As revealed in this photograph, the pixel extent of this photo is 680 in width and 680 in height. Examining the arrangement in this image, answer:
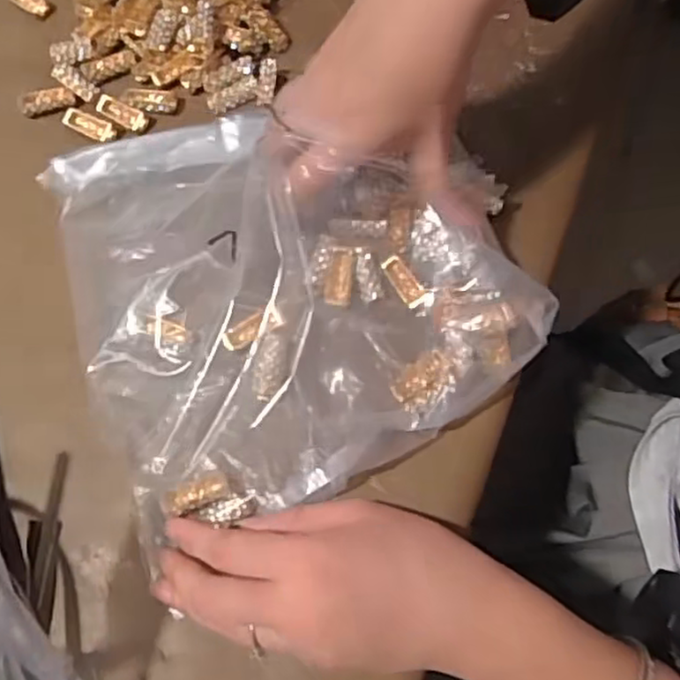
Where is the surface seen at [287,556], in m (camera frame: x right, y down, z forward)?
(-0.024, 0.096, 0.310)

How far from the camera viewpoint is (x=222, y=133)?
445mm

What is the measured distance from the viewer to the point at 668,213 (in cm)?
123.2

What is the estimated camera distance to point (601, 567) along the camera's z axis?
471 mm

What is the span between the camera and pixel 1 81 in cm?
48.6

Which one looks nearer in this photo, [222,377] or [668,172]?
[222,377]

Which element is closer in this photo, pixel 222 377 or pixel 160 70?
pixel 222 377

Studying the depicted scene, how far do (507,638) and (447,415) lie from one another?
0.111 metres

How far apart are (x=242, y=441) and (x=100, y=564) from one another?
0.095 metres

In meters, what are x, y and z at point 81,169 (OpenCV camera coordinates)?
(-0.159, -0.104, 0.431)

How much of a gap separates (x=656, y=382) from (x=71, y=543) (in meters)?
0.417

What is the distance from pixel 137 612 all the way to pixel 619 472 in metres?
0.329

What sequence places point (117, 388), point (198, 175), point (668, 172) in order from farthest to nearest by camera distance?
point (668, 172) > point (198, 175) > point (117, 388)

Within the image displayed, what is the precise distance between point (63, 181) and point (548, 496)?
40.0cm

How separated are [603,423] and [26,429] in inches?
15.18

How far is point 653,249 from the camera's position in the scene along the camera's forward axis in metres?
1.192

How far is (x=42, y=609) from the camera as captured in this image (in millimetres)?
346

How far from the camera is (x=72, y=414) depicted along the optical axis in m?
0.391

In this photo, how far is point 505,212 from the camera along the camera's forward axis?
42.9cm

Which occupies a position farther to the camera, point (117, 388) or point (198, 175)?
point (198, 175)

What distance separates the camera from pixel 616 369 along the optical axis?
0.544 metres

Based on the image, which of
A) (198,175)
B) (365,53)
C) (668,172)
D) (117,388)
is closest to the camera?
(365,53)

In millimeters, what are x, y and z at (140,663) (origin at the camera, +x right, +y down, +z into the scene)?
(-98, 159, 342)
